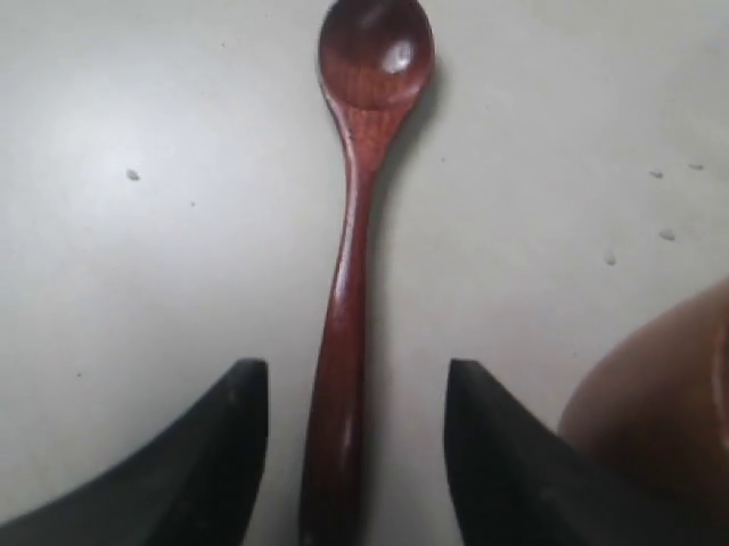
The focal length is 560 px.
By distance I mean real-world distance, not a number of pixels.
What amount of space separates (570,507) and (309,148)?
0.138m

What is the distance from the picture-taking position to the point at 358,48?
18.6cm

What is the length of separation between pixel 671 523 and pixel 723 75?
0.187 metres

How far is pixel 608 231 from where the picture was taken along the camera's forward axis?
0.564 ft

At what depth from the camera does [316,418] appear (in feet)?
0.454

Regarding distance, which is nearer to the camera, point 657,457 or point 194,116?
point 657,457

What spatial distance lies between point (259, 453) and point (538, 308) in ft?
0.293

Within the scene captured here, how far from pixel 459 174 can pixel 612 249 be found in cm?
5.1

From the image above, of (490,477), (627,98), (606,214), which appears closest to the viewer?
(490,477)

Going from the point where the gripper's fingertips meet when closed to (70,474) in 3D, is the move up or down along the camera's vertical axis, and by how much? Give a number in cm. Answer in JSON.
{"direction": "down", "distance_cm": 2.4}

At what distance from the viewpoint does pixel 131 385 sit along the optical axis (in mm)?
149

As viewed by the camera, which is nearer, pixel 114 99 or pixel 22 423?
pixel 22 423

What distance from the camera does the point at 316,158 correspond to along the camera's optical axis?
0.181 m

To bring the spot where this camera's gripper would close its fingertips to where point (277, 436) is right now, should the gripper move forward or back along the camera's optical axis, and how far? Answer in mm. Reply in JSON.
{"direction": "forward", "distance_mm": 24}

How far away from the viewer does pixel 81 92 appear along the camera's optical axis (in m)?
0.190

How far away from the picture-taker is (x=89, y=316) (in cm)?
15.7

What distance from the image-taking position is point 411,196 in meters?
0.175

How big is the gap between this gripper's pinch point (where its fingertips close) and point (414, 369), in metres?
0.035

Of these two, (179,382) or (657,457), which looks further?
(179,382)

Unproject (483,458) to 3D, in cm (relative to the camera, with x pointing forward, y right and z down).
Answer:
(9.2, 2.0, 3.4)

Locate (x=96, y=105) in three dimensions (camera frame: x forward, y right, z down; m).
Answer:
(0.188, -0.088, -0.048)

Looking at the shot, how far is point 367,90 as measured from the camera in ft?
0.593

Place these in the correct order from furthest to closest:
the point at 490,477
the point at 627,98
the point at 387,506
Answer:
the point at 627,98 > the point at 387,506 > the point at 490,477

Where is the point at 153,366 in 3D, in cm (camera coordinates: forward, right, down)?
(15.1, -5.6, 3.1)

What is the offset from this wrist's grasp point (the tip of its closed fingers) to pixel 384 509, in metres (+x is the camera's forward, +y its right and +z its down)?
(0.018, 0.006, 0.031)

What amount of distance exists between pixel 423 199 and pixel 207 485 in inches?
4.61

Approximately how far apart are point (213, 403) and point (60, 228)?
10.4 centimetres
